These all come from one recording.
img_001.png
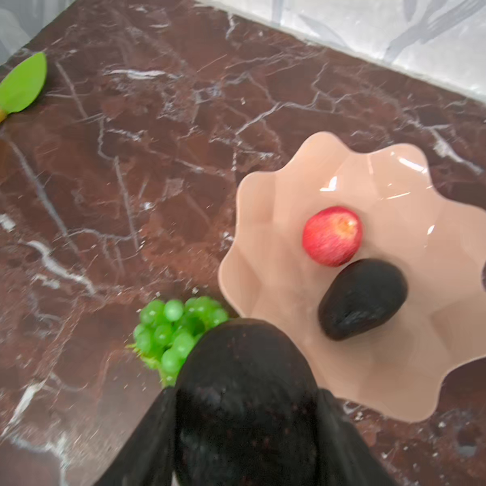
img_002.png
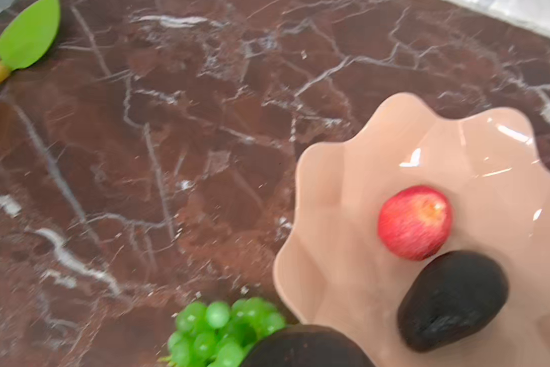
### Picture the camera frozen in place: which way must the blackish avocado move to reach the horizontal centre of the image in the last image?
left

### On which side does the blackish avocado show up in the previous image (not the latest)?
right

